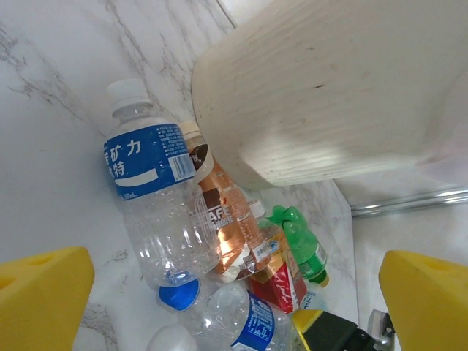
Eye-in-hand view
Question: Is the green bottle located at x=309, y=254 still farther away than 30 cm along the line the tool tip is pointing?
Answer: no

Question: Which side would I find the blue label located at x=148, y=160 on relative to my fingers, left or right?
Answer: Left, judging by the image.

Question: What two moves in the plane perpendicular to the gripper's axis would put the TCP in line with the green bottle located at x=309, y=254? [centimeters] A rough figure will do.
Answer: You'd move 10 cm right and 22 cm down.

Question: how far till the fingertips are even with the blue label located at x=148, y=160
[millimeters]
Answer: About 112 mm.

